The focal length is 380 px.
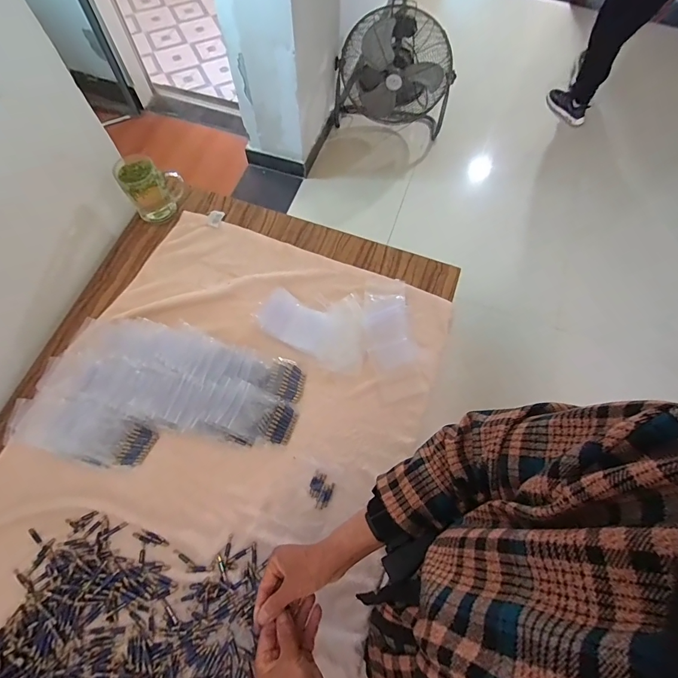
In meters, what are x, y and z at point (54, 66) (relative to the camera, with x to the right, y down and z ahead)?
(-0.435, -0.417, 0.588)

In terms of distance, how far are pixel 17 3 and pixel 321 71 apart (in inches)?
61.24

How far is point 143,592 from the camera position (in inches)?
22.02

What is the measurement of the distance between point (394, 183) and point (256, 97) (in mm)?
751

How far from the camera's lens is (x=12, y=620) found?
53.9 centimetres

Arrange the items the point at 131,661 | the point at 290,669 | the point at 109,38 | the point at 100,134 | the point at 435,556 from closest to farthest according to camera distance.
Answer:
the point at 435,556
the point at 290,669
the point at 131,661
the point at 100,134
the point at 109,38

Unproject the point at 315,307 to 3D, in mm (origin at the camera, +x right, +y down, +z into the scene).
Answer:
(-46, -62, 743)

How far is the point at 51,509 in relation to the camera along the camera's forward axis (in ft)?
1.959

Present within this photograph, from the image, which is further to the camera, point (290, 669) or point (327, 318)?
point (327, 318)

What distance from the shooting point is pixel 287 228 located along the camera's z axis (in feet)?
2.700

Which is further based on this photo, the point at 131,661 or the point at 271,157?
the point at 271,157

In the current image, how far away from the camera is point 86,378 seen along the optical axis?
0.634 m

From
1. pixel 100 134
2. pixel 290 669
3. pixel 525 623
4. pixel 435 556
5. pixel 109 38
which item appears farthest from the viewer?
pixel 109 38

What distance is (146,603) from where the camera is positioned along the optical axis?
1.820ft

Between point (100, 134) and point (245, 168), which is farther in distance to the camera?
point (245, 168)

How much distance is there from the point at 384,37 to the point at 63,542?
6.660 feet

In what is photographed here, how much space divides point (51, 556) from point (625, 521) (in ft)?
2.435

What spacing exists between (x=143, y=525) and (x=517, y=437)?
0.575 metres

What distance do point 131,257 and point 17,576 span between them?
0.572m

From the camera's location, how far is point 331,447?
645 millimetres

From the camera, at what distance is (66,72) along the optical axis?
0.611 metres

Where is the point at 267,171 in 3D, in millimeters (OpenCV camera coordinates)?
(-347, -815, 1845)

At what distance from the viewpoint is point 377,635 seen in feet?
1.387
